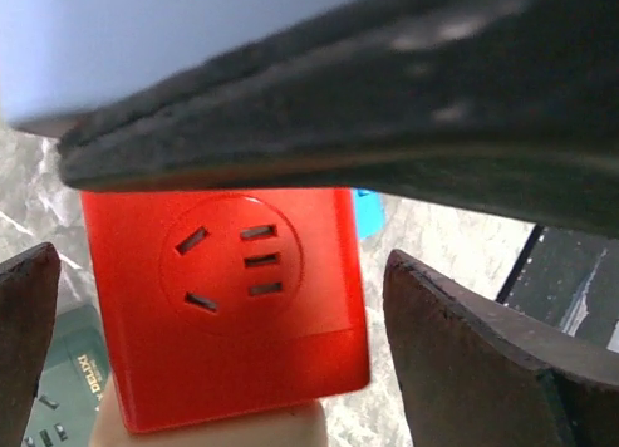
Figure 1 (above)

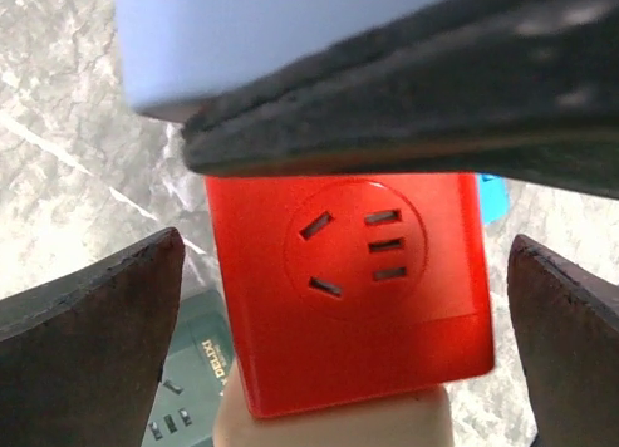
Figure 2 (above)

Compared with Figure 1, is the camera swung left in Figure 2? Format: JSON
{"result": "yes"}
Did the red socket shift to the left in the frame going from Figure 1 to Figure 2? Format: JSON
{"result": "no"}
